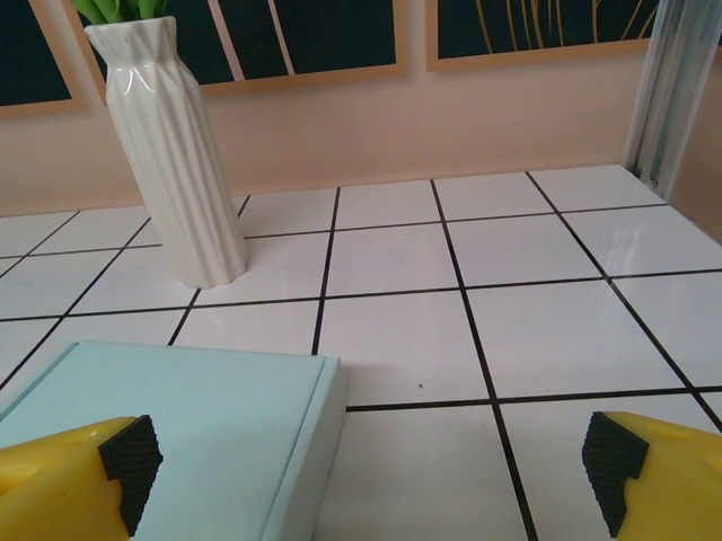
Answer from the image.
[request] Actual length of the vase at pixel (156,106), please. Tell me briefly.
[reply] 7.1in, roughly.
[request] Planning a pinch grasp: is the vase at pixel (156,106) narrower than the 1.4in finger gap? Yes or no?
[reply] No.
